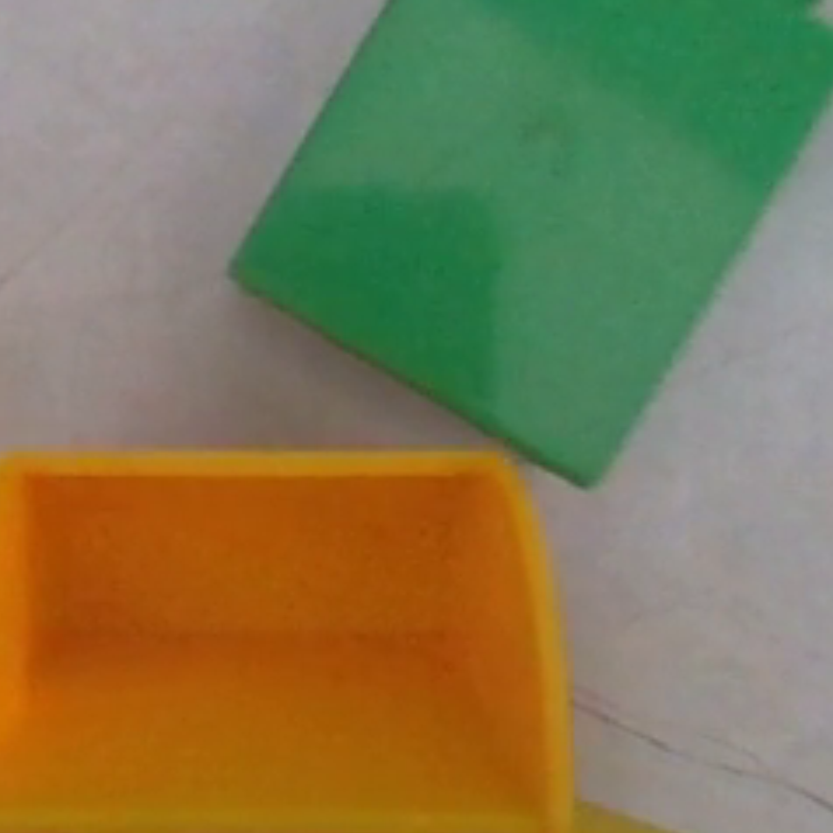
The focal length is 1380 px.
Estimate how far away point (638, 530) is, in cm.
11.5
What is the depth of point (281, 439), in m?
0.12
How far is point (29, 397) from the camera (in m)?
0.12
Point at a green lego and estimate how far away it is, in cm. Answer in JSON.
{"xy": [575, 106], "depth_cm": 9.9}
